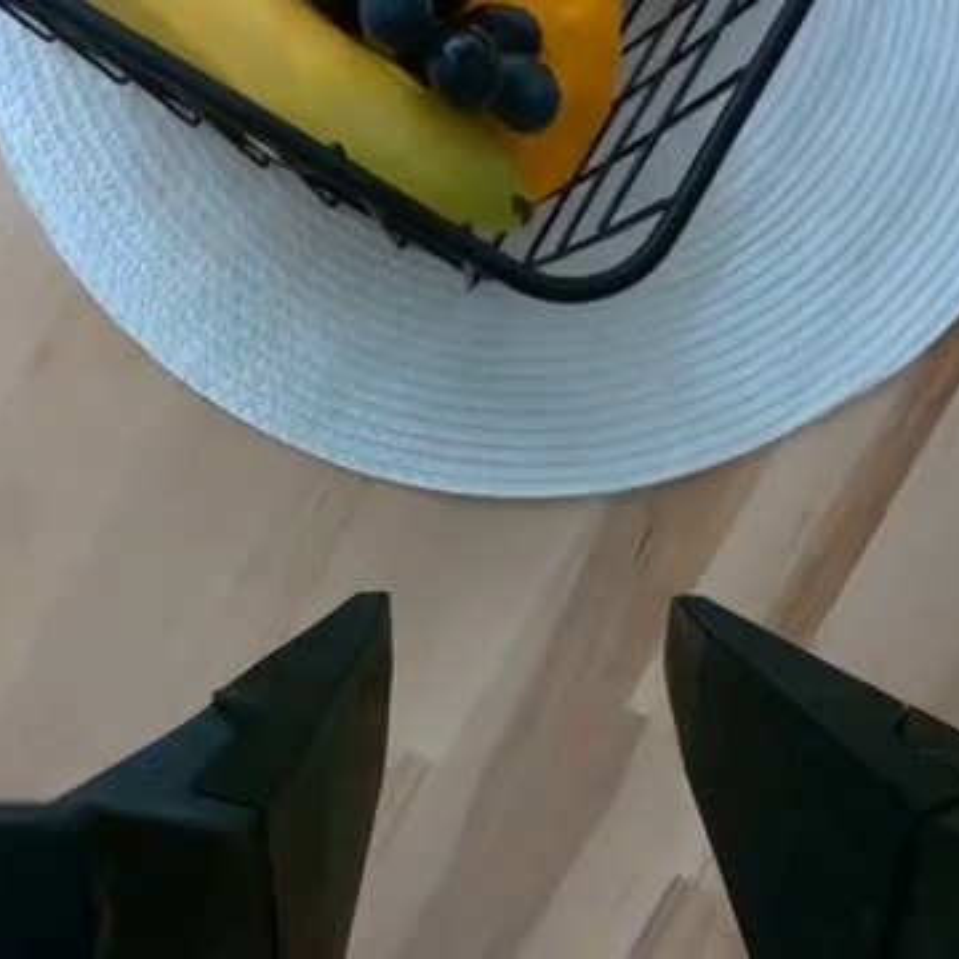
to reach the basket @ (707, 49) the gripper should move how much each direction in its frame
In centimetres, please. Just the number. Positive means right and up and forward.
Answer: [6.6, 9.4, 21.1]
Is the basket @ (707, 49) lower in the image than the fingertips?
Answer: no
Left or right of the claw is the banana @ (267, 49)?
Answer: left
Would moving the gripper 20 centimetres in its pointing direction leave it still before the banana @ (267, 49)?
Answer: no
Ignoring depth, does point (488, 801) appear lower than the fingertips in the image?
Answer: yes
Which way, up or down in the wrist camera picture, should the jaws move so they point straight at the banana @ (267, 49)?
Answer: up
